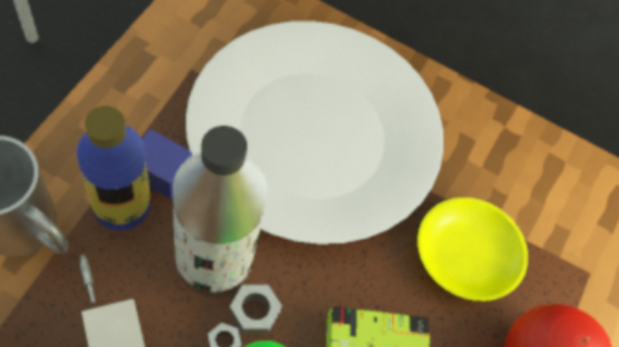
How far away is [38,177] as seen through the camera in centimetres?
54.0

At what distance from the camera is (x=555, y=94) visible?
0.96 m

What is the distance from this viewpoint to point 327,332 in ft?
1.99

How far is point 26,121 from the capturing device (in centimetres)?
149.8

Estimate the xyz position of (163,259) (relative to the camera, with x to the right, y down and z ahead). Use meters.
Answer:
(-0.132, 0.078, 0.616)

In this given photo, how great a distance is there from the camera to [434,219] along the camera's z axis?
0.67m

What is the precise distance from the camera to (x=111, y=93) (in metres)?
0.69

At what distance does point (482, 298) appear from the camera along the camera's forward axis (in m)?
0.63

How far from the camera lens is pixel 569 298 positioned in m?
0.66

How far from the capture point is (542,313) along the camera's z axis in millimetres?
584
